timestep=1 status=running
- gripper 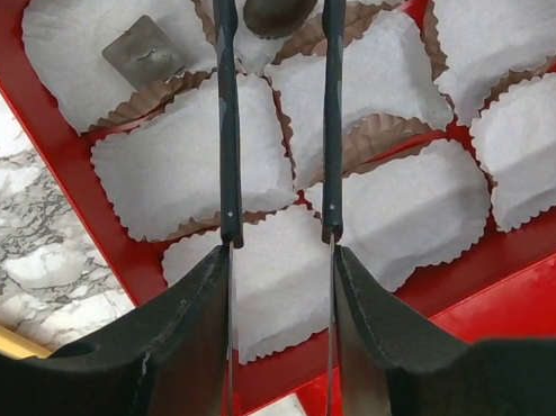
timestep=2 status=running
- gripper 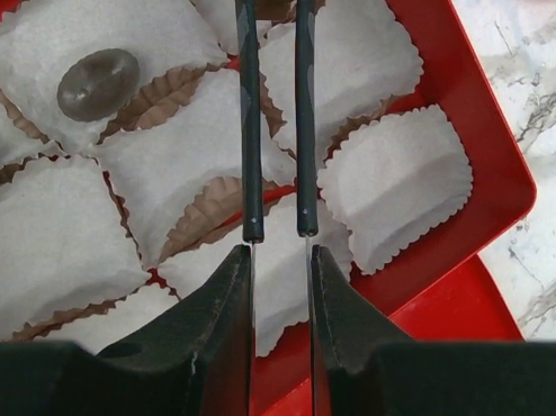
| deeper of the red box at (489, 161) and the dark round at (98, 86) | red box |
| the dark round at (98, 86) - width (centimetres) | 2.5 |
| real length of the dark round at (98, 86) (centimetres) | 3.7 |
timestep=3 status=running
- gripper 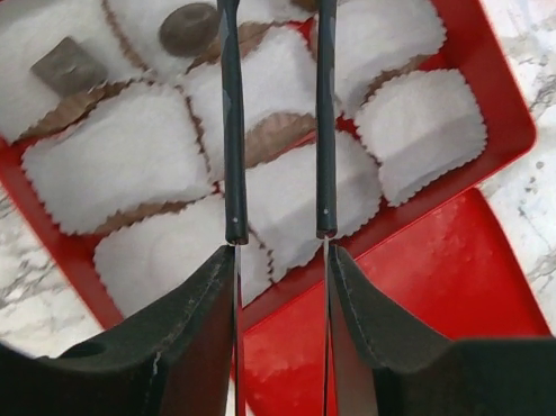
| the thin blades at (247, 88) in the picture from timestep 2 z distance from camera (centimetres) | 14.1 |
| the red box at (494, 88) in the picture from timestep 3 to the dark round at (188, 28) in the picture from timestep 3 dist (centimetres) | 17.5 |
